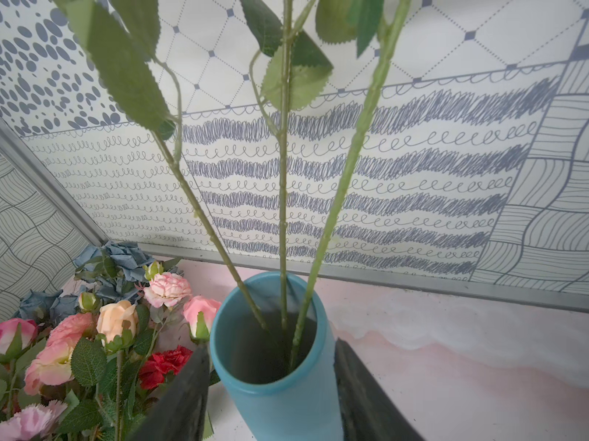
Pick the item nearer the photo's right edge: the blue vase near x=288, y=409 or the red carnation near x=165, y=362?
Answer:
the blue vase
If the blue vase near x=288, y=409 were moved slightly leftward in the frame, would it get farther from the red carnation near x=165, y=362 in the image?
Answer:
no
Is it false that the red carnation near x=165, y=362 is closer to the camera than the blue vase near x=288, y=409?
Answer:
yes
